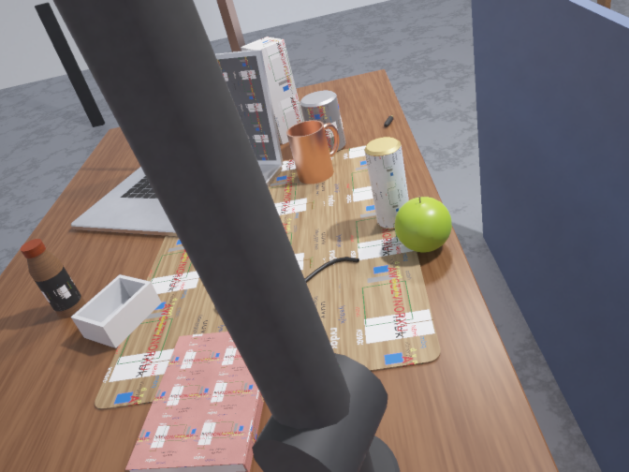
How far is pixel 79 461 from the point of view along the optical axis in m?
0.60

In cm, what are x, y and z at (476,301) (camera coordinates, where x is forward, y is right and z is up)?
(66.2, 20.2, -8.1)

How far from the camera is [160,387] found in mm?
634

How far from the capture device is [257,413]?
1.904 feet

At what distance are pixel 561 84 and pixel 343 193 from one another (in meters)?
0.41

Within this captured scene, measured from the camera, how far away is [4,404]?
699mm

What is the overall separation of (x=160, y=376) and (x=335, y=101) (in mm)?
616

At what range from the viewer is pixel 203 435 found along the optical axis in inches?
22.14

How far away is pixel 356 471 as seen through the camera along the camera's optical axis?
1.308 ft

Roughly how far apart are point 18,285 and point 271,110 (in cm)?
54.5

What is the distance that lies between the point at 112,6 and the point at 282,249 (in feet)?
0.52

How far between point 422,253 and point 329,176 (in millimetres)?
303

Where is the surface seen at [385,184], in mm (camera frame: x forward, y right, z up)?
(773, 103, 75)

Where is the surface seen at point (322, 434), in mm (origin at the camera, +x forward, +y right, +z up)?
(387, 6, -143)

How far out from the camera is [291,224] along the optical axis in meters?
0.90

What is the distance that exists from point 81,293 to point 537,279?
98.3cm

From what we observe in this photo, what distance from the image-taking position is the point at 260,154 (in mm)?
1075

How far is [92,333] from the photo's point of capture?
748 millimetres
